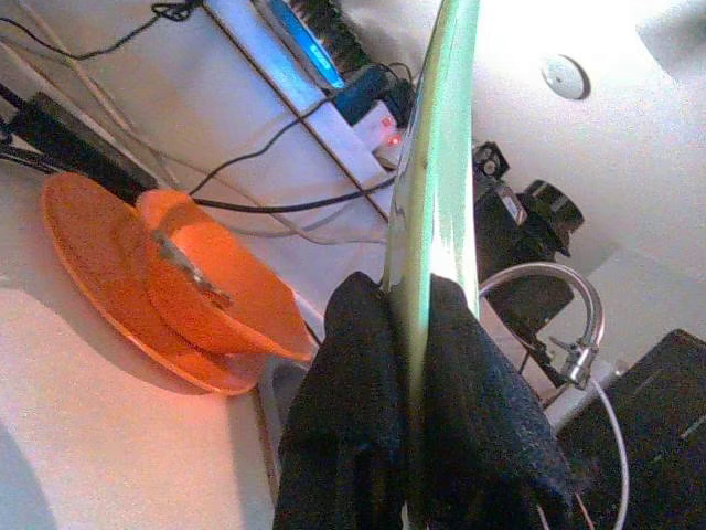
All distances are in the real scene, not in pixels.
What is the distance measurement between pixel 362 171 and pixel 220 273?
0.222m

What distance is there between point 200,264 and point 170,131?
168mm

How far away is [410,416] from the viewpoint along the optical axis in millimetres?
69

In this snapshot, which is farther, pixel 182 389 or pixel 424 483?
pixel 182 389

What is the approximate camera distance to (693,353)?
26.56 inches

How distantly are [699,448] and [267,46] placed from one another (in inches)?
29.63

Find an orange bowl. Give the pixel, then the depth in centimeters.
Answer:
(245, 274), 46.4 centimeters

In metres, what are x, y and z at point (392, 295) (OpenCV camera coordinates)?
(0.007, 0.005, 0.081)

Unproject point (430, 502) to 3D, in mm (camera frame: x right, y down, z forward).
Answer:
(12, 36, 67)

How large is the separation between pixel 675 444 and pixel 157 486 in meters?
0.689

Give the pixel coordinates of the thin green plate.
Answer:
(441, 166)

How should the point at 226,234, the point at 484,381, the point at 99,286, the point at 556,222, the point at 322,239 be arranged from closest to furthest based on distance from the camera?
the point at 484,381 → the point at 99,286 → the point at 226,234 → the point at 322,239 → the point at 556,222

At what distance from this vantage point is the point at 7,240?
27.8cm

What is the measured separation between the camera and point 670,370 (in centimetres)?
67.8

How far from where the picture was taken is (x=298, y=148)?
0.544 m

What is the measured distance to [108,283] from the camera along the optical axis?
12.18 inches

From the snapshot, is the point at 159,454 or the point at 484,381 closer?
the point at 484,381

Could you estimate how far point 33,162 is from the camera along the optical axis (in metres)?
0.355

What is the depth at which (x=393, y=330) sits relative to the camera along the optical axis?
77mm
